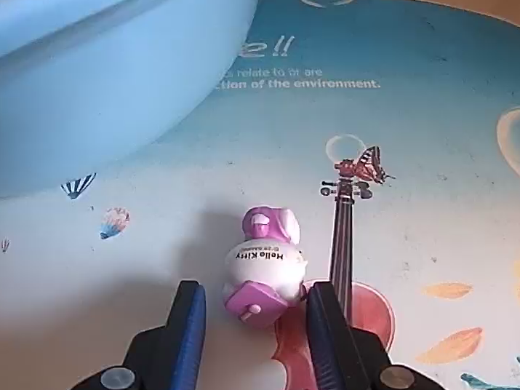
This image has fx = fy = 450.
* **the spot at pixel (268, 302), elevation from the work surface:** 17mm.
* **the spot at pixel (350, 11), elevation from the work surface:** 0mm.
